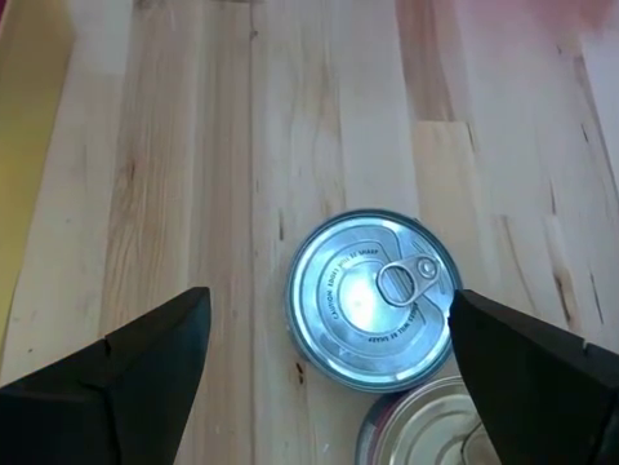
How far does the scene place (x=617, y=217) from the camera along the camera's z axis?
0.263 metres

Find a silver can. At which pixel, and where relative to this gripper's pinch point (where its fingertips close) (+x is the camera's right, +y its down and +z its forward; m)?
(374, 300), offset (0.025, 0.013, 0.088)

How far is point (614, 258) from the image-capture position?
0.255 m

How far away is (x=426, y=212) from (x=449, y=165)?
35 millimetres

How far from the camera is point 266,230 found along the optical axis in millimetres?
231

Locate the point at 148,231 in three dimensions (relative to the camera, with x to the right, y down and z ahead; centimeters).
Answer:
(-8.7, 0.0, 22.2)

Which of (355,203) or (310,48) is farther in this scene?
(310,48)

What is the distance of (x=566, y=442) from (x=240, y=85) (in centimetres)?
23.9

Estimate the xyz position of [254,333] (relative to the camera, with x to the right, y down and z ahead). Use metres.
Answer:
(-0.028, 0.052, 0.214)

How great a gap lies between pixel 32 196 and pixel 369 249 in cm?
18.0

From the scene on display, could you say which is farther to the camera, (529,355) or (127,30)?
(127,30)

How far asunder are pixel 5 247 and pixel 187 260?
3.44 inches

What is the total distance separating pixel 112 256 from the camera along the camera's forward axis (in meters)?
0.215

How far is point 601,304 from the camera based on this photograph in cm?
24.5

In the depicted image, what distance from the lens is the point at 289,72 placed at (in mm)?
263

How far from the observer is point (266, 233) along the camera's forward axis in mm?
231

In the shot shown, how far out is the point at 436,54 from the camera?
28.2 centimetres

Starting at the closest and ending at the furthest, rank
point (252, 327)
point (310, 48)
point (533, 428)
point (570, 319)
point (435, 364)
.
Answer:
point (533, 428) → point (435, 364) → point (252, 327) → point (570, 319) → point (310, 48)
